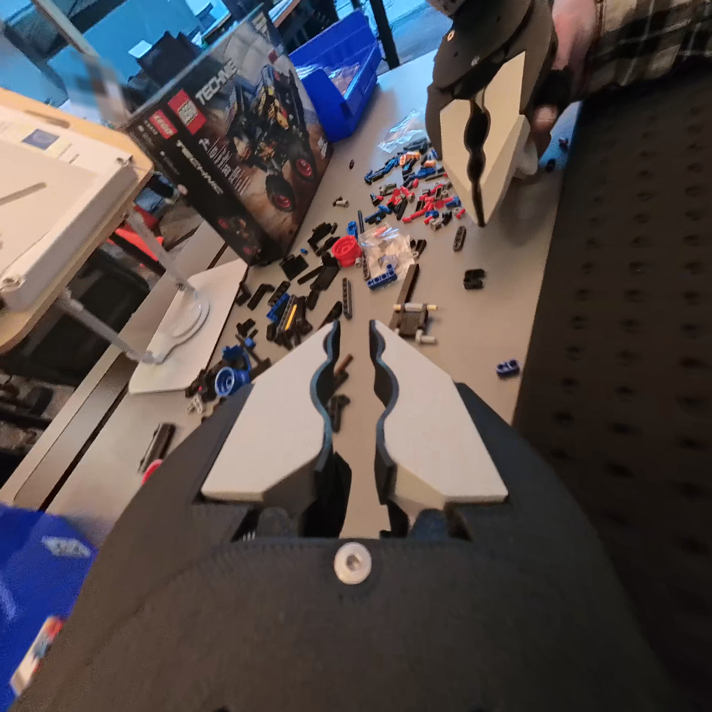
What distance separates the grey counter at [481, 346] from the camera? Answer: about 22.7 centimetres
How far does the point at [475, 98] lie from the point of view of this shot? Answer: about 23.2 centimetres
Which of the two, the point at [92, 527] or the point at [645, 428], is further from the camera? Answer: the point at [92, 527]
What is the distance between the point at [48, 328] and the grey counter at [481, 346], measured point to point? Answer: about 151.7 centimetres
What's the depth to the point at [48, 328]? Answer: about 110.5 centimetres
